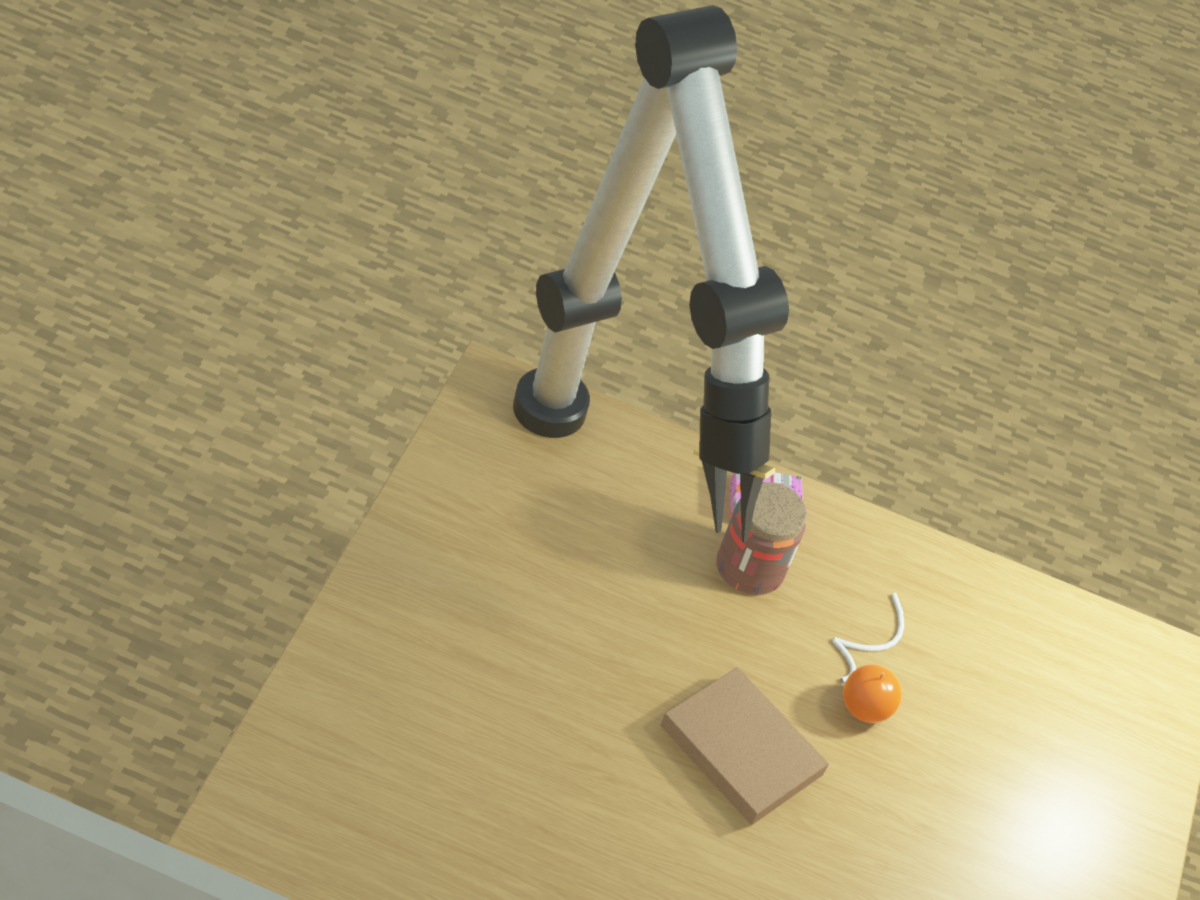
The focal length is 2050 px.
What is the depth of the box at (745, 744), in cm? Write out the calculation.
True size: about 15.0 cm
Edge pixels: (697, 692), (792, 796)
Size in the image = sqrt((792 - 697)^2 + (796 - 692)^2) = 141 px
Distance from the camera = focal length * true size / size in the image = 2050 * 15.0 / 141 = 218.1 cm
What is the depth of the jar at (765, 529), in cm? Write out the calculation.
True size: about 13.0 cm
Edge pixels: (741, 591), (783, 485)
Size in the image = sqrt((783 - 741)^2 + (591 - 485)^2) = 114 px
Distance from the camera = focal length * true size / size in the image = 2050 * 13.0 / 114 = 233.8 cm
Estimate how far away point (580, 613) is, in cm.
224.1
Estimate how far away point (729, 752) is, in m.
2.131
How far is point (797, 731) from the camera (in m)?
2.164
